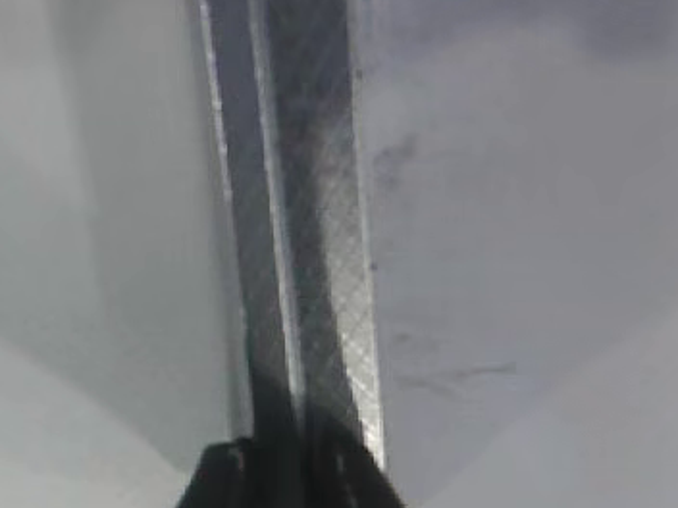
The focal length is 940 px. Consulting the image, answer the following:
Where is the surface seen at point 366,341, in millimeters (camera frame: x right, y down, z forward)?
(4, 12, 125)

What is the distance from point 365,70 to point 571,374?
0.169 ft

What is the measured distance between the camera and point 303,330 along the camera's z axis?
123 mm

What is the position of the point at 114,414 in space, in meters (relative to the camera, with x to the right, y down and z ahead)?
(-0.028, 0.020, 0.117)

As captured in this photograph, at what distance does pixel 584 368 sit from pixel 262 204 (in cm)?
5.1

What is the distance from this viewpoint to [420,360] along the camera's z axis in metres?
0.128

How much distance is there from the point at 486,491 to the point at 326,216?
4.7 cm

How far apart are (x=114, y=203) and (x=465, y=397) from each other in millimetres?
55

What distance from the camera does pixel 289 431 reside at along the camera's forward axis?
12.5cm

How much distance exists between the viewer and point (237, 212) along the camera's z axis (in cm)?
11.7

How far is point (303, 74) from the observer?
11.3cm

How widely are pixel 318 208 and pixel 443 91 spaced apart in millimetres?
21

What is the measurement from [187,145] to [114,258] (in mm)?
16

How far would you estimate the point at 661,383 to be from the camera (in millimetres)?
136

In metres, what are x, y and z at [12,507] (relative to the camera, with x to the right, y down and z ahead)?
(-0.042, 0.032, 0.118)

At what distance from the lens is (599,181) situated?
0.125 meters

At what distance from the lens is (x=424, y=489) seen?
5.22 inches

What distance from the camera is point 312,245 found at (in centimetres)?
12.0
